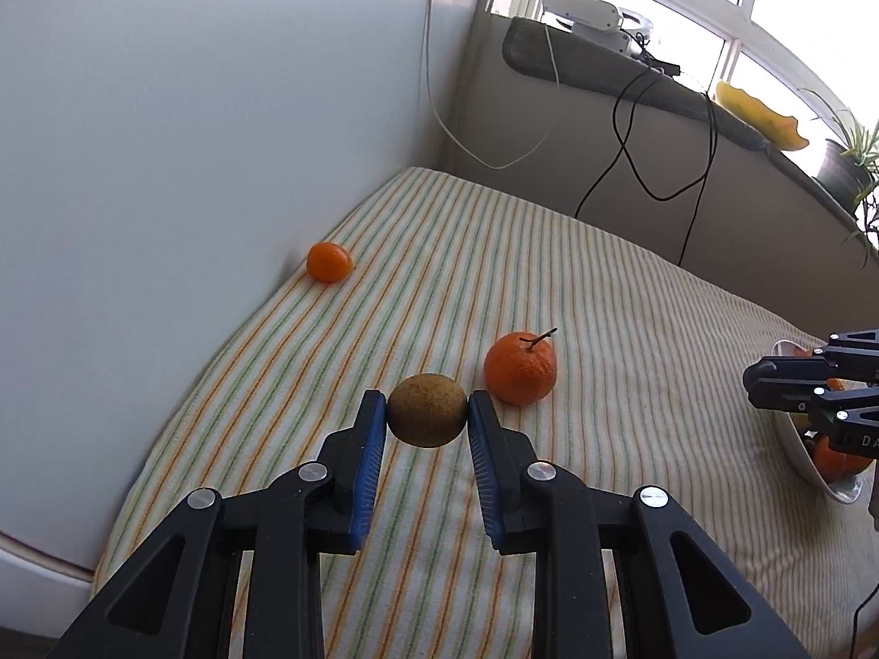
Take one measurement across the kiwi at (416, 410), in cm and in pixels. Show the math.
True span ≈ 2.4 cm
Edges: (386, 410), (466, 410)
Apparent span = 466 - 386 = 80 px
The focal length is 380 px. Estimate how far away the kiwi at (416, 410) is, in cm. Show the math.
Depth = focal length * true span / apparent span = 380 * 2.4 / 80 = 11.4 cm
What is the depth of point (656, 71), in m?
0.371
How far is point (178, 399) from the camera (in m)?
0.148
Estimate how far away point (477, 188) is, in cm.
35.9
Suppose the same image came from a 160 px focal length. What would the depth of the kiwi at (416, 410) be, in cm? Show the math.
Depth = focal length * true span / apparent span = 160 * 2.4 / 80 = 4.8 cm
